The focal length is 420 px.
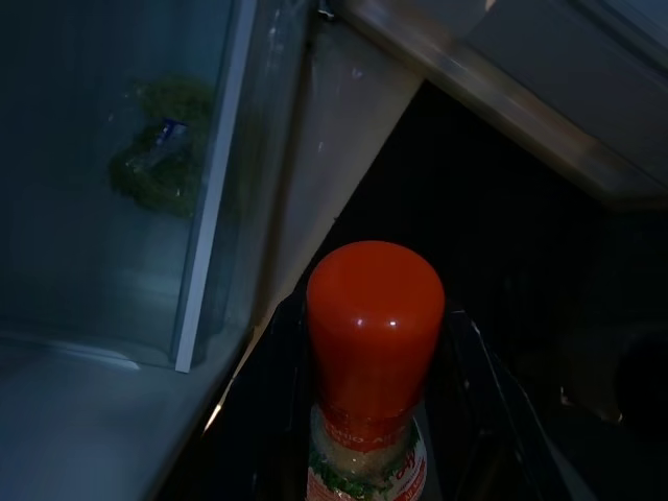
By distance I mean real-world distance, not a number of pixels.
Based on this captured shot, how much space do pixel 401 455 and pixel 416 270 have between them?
0.05 meters

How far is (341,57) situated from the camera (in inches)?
24.08

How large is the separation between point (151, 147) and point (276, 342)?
434 mm

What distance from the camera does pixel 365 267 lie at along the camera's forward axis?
78 mm

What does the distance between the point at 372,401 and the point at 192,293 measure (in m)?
0.26

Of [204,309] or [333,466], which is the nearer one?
[333,466]

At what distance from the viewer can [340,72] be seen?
614 mm

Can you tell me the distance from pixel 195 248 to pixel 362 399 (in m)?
0.26

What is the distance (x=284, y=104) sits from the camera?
53.9 centimetres

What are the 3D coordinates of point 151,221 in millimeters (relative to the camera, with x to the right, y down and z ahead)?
(-204, -34, 461)

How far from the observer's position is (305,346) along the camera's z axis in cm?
7.7

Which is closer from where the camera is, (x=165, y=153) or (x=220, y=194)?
(x=220, y=194)

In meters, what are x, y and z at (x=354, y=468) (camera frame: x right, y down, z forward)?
(0.004, 0.050, 0.096)

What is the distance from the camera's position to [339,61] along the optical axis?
61.2cm

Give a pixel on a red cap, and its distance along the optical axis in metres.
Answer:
(374, 324), 0.069 metres

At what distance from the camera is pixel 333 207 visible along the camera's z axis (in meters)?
0.62

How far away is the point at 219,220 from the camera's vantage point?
0.31 m

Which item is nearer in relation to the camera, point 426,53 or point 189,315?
point 189,315
